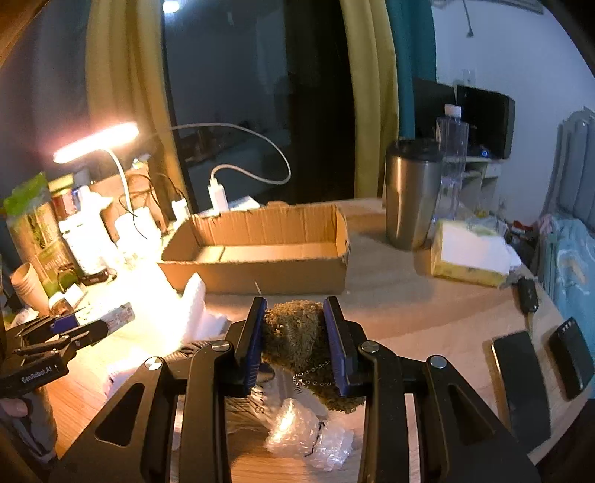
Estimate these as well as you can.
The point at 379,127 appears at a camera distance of 755 millimetres.
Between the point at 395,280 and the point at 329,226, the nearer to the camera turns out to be the point at 395,280.
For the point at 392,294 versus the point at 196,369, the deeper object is the point at 392,294.
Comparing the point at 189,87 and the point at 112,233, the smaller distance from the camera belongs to the point at 112,233.
